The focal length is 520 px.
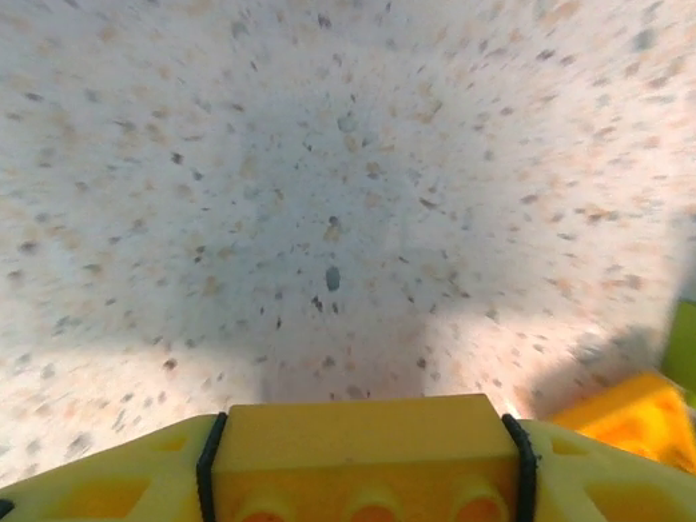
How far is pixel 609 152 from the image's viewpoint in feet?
0.376

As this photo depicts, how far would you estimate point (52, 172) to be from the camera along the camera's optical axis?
0.352 ft

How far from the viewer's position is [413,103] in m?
0.109

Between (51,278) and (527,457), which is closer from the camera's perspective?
(527,457)

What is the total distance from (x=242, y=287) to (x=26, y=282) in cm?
4.6

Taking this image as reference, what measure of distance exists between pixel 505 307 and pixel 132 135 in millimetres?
90

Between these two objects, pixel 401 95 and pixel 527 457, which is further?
pixel 401 95

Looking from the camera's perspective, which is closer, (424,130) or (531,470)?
(531,470)

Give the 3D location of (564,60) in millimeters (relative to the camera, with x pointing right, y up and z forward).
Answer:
(47, 43, 110)

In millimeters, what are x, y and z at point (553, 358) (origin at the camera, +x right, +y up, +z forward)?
(50, -23, 124)

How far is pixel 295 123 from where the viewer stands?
109 millimetres

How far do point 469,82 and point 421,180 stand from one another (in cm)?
2.3

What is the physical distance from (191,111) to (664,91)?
0.103 meters

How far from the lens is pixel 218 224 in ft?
0.367

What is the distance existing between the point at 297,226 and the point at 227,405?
0.045 metres

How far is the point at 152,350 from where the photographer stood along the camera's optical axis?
116 millimetres

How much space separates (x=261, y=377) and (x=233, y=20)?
76 mm

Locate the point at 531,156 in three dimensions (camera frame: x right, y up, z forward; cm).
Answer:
(4.0, 2.3, 11.3)

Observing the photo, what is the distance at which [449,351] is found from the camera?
12.1 centimetres

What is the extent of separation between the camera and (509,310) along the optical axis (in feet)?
0.395

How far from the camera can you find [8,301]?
11.2cm
